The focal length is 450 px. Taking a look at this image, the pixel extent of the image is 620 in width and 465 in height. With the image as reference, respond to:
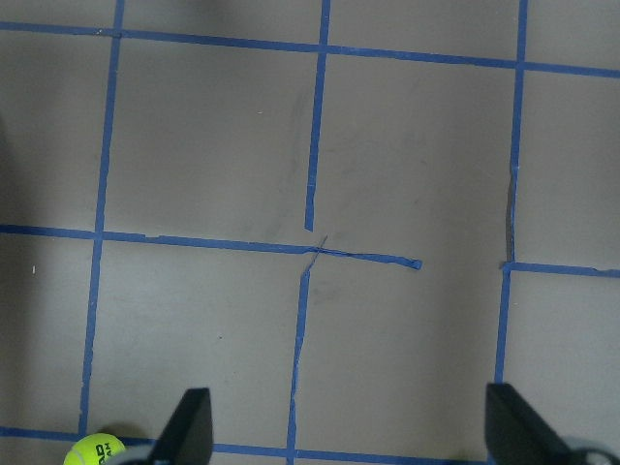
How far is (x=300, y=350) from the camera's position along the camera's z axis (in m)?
0.529

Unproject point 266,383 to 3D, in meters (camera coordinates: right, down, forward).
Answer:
(-0.052, 0.175, 0.528)

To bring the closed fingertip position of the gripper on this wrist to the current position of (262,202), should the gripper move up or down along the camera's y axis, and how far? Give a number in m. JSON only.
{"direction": "up", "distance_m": 0.095}

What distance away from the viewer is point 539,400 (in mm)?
532

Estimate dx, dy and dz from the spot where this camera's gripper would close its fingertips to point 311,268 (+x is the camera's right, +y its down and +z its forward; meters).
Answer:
(-0.012, -0.017, 0.369)

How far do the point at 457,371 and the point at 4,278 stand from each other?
0.543 meters

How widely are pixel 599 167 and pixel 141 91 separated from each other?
54.9cm

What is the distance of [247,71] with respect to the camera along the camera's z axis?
529 millimetres

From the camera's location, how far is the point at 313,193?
0.530 m

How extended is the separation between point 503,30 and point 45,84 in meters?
0.545

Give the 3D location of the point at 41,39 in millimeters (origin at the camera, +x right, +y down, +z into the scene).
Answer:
(-318, -230, 526)

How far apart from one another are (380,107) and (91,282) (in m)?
0.396

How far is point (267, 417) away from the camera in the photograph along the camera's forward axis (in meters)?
0.527

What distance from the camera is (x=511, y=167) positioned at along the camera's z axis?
0.533 m

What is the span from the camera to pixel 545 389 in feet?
1.745

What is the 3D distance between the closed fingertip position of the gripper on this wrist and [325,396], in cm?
39.1

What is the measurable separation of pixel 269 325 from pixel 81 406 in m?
0.239

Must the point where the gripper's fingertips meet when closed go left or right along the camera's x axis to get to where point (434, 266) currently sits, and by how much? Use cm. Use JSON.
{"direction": "right", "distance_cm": 13.3}

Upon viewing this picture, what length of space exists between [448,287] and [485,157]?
0.160 m

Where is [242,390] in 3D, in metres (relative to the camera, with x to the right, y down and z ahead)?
(-0.080, 0.184, 0.527)

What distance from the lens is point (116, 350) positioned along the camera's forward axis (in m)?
0.526

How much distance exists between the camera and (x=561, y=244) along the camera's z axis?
20.98 inches
